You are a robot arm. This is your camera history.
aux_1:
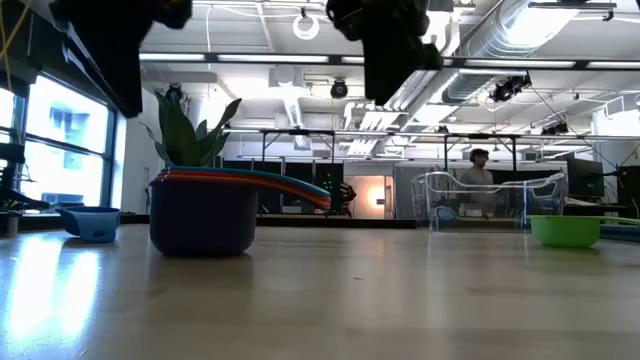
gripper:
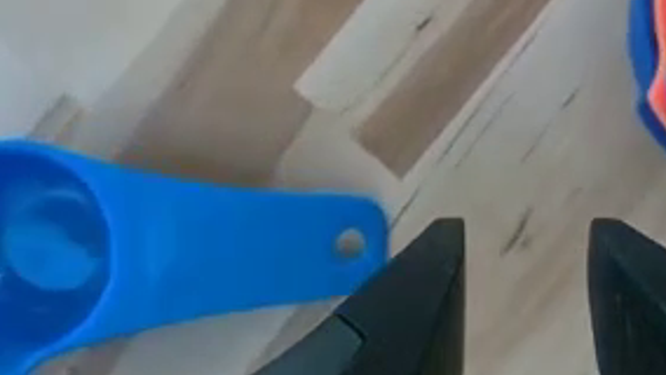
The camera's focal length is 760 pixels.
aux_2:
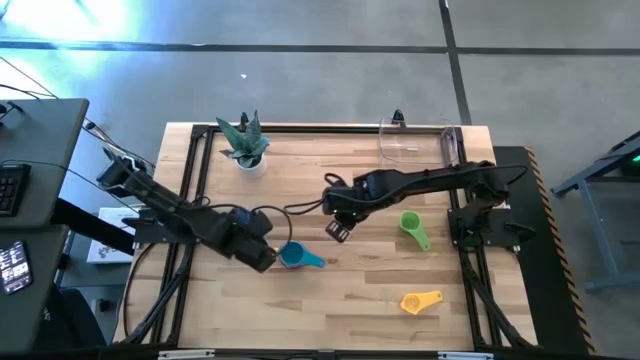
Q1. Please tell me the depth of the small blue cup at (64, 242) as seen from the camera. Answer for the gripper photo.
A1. 0.249m

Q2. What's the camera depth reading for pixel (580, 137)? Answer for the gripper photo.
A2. 0.220m

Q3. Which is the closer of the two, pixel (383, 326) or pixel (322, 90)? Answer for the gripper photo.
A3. pixel (383, 326)

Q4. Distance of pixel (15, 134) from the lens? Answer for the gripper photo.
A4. 0.259m

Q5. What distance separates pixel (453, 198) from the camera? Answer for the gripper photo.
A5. 0.229m

